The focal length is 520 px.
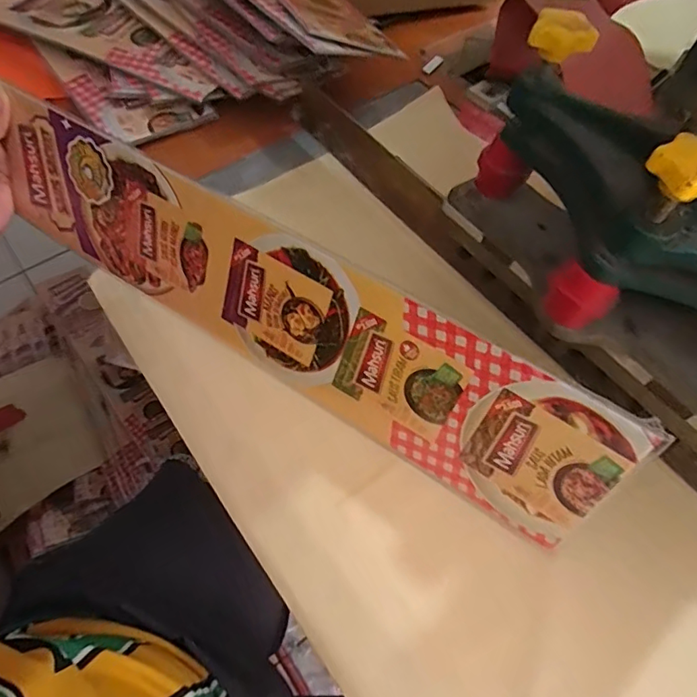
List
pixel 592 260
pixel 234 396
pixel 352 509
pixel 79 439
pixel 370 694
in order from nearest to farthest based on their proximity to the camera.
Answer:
pixel 592 260, pixel 370 694, pixel 352 509, pixel 234 396, pixel 79 439

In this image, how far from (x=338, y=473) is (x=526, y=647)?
16.6 centimetres

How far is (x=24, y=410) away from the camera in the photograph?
1.142 metres

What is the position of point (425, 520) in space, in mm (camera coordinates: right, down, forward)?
(56, 124, 389)

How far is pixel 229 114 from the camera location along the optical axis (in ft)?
1.952

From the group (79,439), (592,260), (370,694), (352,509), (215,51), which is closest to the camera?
(592,260)

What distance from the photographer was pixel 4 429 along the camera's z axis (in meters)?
1.106

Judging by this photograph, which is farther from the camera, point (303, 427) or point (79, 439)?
point (79, 439)

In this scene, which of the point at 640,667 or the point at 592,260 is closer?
the point at 592,260

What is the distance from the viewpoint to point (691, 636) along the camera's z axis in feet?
1.210

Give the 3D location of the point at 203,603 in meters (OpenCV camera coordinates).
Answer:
(-0.152, 0.265, 0.553)

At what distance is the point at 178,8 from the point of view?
24.44 inches

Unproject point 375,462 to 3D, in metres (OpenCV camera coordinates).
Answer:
(0.020, 0.087, 0.406)

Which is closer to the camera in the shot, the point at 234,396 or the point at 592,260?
the point at 592,260

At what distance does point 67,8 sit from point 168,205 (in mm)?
456

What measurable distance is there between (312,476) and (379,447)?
5.6 centimetres

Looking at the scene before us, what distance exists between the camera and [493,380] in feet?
1.104

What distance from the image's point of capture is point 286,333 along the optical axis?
403mm

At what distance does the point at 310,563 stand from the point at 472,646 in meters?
0.118

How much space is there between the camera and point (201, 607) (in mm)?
551

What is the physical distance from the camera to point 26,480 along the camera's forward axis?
1067 millimetres

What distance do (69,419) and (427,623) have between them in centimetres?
100.5

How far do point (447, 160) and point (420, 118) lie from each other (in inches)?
2.32
